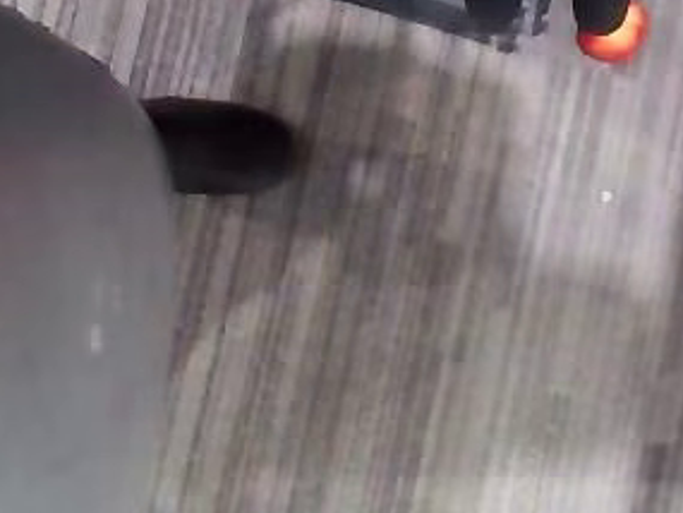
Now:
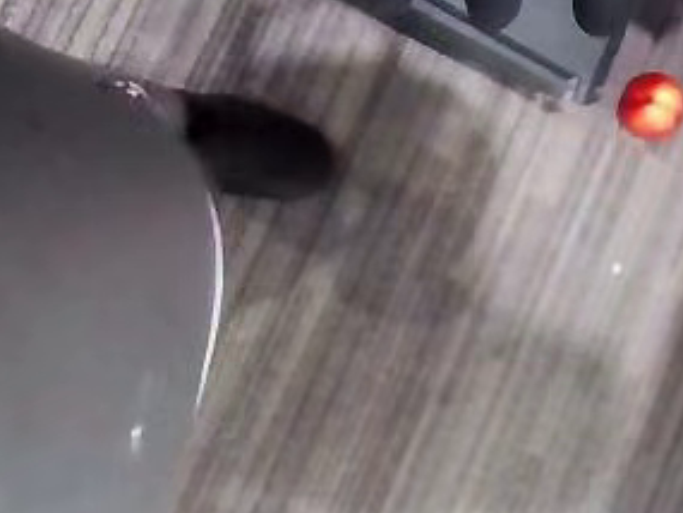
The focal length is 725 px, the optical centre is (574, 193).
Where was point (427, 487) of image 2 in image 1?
[459, 444]
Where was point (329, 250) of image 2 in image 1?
[311, 234]
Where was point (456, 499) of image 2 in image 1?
[490, 450]
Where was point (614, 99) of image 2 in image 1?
[570, 26]
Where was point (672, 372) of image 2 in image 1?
[681, 289]
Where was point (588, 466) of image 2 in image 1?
[614, 395]
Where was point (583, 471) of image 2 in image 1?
[610, 400]
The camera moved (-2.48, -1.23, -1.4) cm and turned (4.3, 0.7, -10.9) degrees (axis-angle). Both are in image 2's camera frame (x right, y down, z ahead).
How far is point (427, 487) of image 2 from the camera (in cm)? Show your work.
Same point in image 1: (459, 444)
Lens distortion: small
Without the rotation = (459, 444) rotated by (-4.3, -0.7, 10.9) degrees = (394, 479)
Disparity in x = 394 - 427 = -33 px
Pixels from centre = 394 - 574 = -180 px
Depth = (focal length * move right - pixels from centre * move ahead) / disparity = (725 * (-2.48) - (-180) * (-1.4)) / (-33) = (-1798 - 252) / (-33) = -2050 / (-33) = 62.1 cm
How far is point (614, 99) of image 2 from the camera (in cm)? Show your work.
Same point in image 1: (570, 26)
Lens distortion: small
Without the rotation = (570, 26) rotated by (-4.3, -0.7, 10.9) degrees = (587, 84)
Disparity in x = 587 - 614 = -27 px
Pixels from centre = 587 - 574 = 13 px
Depth = (focal length * move right - pixels from centre * move ahead) / disparity = (725 * (-2.48) - 13 * (-1.4)) / (-27) = (-1798 - (-18.2)) / (-27) = -1779.8 / (-27) = 65.9 cm
